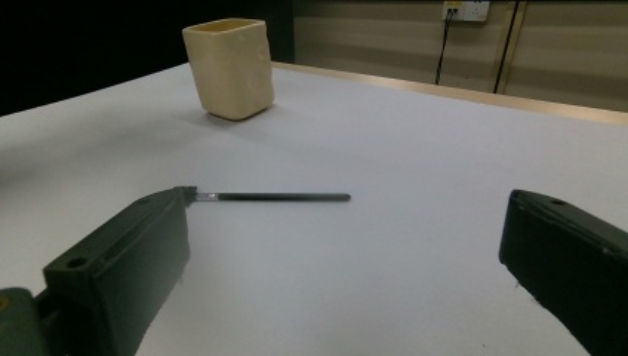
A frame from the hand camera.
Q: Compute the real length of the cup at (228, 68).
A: 140 mm, roughly.
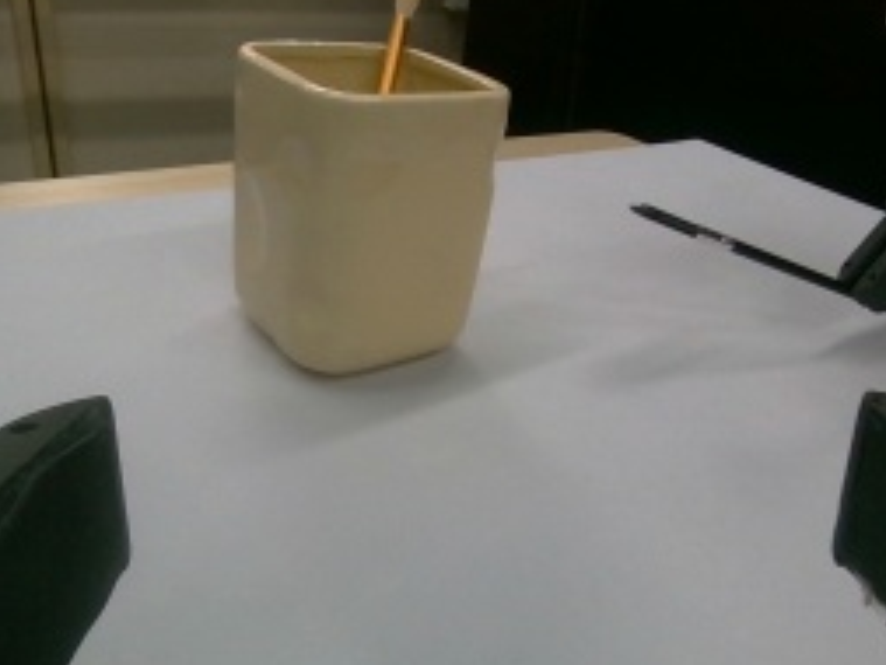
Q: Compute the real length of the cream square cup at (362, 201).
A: 136 mm, roughly.
